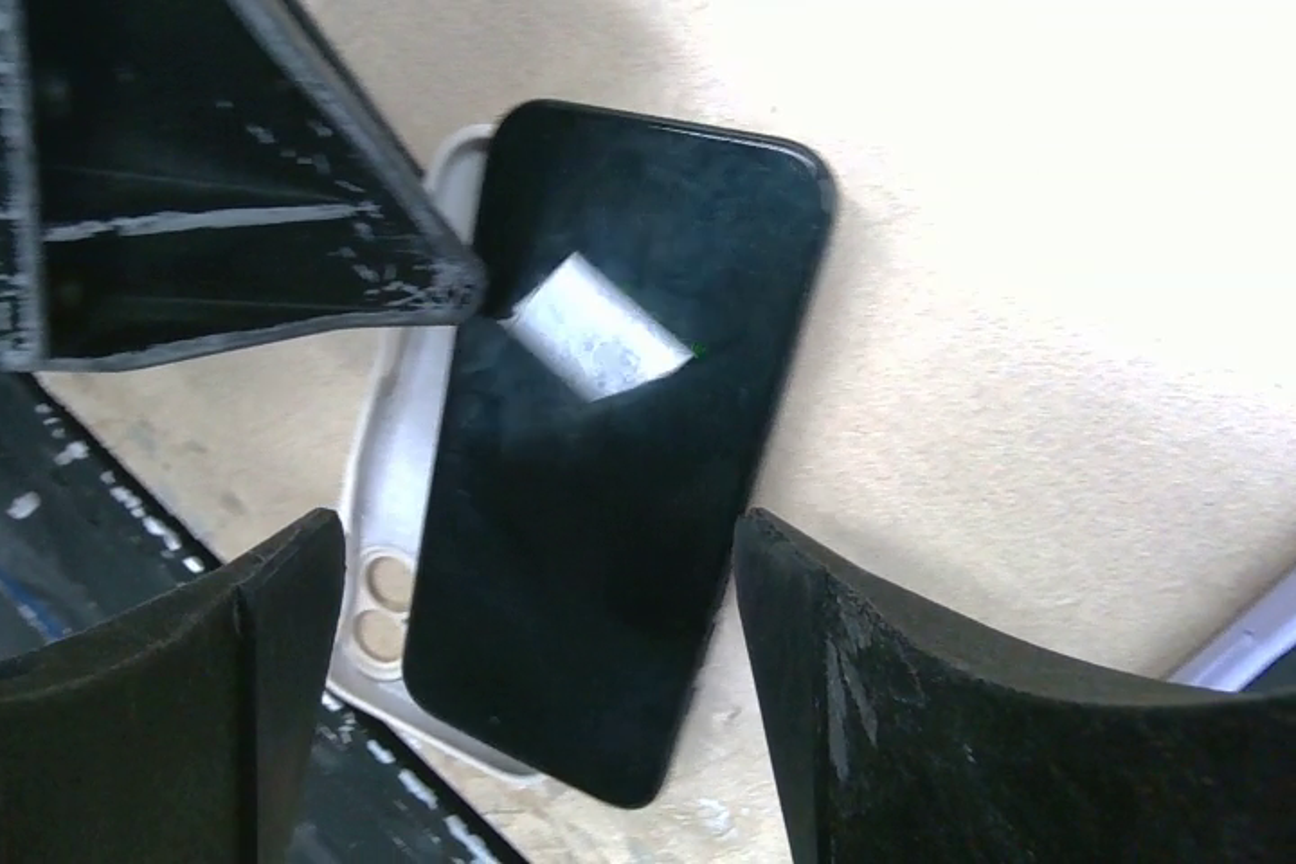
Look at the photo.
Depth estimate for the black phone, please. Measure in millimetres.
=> ~166 millimeters
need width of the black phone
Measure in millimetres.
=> ~68 millimeters
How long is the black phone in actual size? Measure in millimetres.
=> ~145 millimeters
